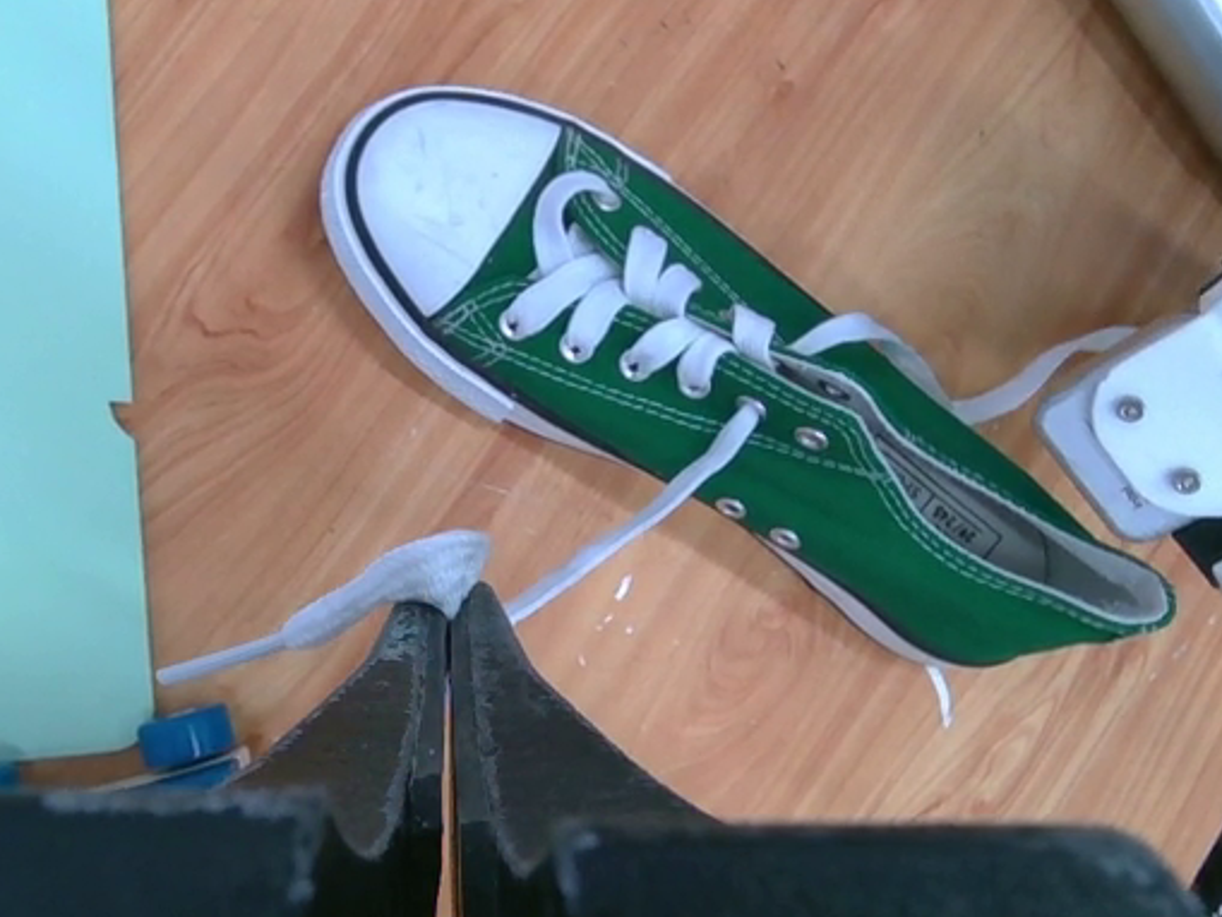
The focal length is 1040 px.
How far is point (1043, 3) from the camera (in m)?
0.362
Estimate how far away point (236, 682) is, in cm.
32.3
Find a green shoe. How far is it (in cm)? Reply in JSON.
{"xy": [572, 298], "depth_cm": 29.0}
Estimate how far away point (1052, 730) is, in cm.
34.0
